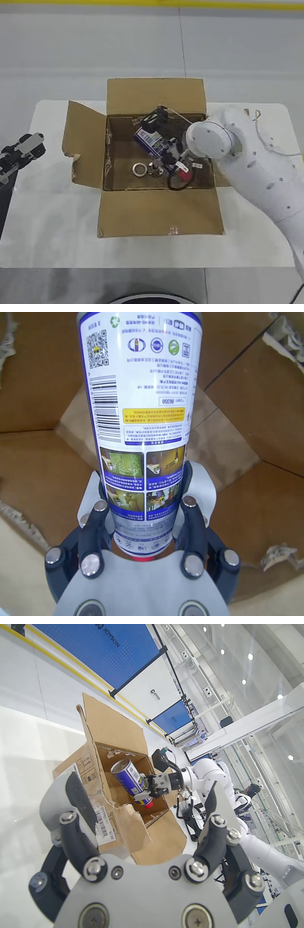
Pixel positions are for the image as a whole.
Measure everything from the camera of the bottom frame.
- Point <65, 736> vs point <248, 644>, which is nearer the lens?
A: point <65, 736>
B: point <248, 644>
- A
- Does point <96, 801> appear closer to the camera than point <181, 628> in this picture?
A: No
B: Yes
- B
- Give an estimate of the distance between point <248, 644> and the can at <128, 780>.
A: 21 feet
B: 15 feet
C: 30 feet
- C
